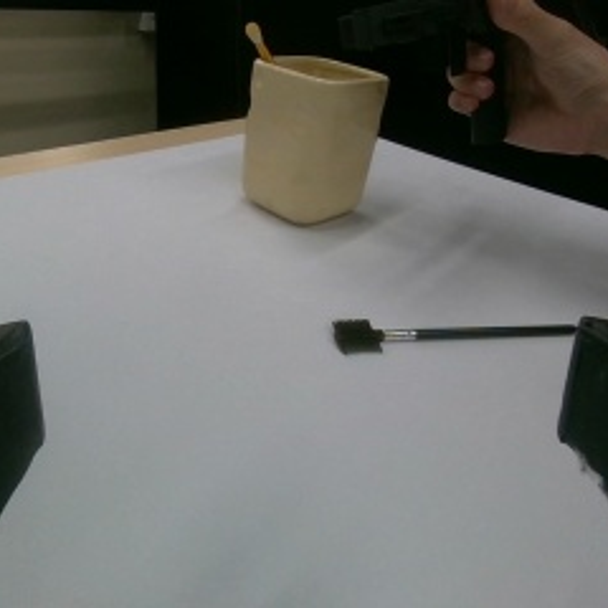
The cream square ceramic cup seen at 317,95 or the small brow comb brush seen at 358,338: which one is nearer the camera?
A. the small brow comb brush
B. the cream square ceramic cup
A

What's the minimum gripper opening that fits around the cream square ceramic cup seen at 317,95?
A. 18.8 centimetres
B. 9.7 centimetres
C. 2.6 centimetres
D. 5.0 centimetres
B

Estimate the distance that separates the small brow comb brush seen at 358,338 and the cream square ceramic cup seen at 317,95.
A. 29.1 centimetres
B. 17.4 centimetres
B

